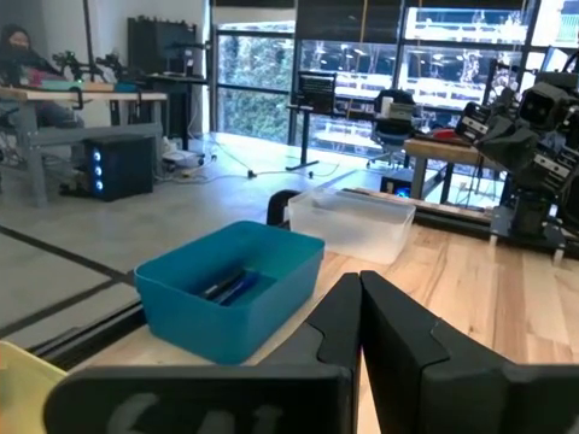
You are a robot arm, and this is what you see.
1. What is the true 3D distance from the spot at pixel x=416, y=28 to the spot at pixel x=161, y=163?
approx. 284 centimeters
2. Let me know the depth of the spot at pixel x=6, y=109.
approx. 294 centimeters
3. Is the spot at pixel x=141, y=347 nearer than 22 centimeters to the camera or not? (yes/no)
no
